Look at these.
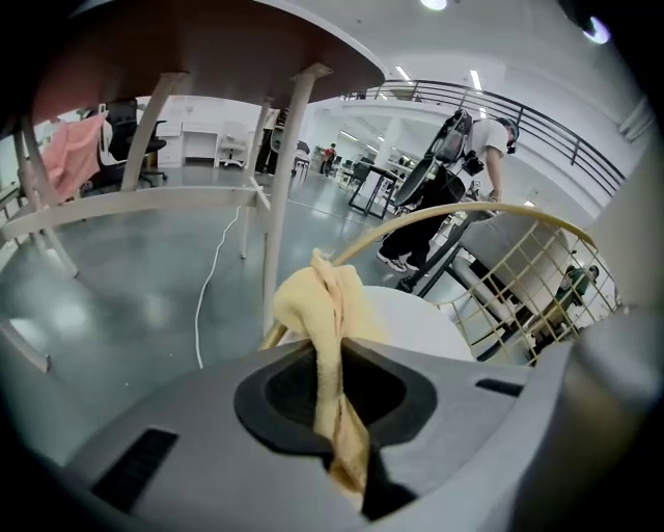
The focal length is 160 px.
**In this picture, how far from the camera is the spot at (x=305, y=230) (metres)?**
1.29

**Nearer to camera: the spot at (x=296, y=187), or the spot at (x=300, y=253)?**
spot at (x=300, y=253)

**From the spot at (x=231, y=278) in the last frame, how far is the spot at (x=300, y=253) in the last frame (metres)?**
0.47

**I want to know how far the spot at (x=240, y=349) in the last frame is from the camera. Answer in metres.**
0.44

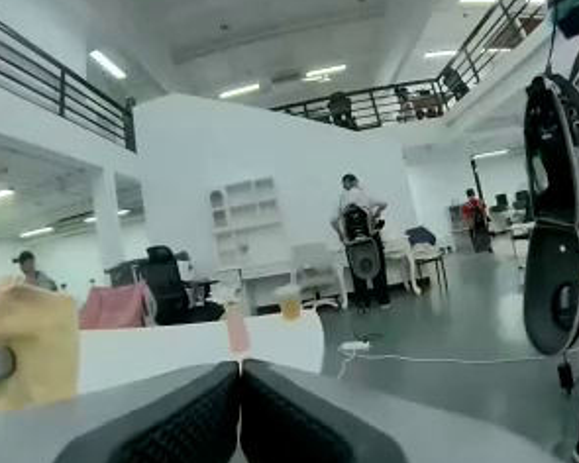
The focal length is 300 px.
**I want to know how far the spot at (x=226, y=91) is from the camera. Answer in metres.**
7.45

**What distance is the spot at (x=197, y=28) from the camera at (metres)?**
5.24

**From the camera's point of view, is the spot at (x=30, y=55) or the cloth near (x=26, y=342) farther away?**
spot at (x=30, y=55)

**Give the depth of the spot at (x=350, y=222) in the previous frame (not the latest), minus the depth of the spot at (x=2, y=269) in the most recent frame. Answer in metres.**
-3.15

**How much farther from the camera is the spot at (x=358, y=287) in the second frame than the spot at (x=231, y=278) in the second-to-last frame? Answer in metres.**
2.89

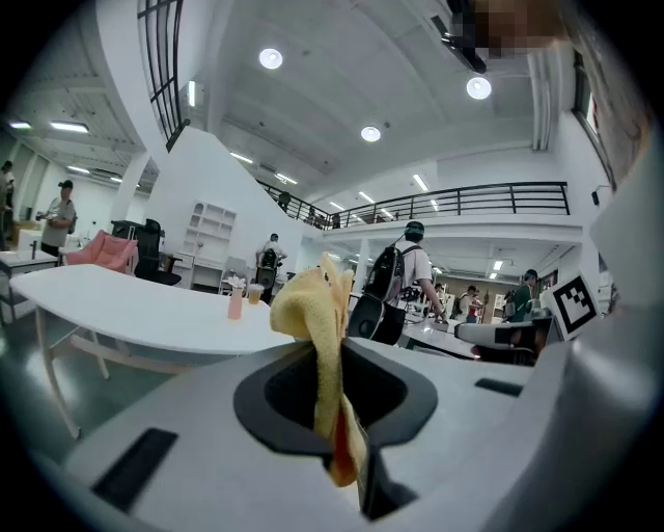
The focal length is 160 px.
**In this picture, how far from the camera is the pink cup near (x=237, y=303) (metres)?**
0.57

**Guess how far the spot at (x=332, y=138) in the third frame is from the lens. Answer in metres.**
4.91

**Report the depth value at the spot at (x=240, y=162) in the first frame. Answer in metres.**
2.44

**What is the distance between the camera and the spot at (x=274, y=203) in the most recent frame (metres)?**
3.75

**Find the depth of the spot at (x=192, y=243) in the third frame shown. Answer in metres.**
2.55

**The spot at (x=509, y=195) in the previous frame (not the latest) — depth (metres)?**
6.83

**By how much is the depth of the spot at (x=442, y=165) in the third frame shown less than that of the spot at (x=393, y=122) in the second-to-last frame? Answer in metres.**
2.16

